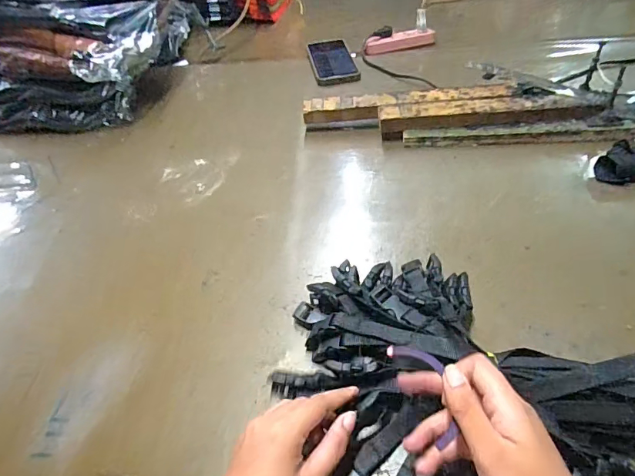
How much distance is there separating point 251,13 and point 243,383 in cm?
93.8

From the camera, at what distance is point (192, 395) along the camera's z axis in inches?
16.08

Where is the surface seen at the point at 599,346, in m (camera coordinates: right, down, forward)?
(0.261, 0.100, 0.389)

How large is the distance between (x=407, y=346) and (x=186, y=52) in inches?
34.85

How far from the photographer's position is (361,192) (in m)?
0.578

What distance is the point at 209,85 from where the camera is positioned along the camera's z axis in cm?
109.7

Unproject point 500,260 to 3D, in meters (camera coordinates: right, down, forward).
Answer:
(0.204, 0.025, 0.475)

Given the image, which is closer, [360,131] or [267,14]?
[360,131]

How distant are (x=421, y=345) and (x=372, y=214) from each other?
217 mm

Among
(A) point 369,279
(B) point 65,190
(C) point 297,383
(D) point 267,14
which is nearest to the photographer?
(C) point 297,383

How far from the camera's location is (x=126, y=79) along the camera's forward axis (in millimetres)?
762

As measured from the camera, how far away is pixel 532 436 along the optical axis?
0.256 m

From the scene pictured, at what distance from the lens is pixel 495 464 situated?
0.252 m

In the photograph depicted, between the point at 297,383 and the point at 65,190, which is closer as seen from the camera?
the point at 297,383

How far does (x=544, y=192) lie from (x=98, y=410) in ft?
1.775

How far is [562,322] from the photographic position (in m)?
0.414

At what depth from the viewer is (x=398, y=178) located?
591mm

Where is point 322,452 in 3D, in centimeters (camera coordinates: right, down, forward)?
(0.4, 15.0, 30.9)

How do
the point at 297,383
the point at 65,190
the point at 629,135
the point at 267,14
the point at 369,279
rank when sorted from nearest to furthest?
the point at 297,383 → the point at 369,279 → the point at 629,135 → the point at 65,190 → the point at 267,14

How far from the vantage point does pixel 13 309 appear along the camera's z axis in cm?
74.5

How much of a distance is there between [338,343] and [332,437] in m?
0.091

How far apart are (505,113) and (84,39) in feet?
2.071

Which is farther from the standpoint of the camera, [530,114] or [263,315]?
[530,114]
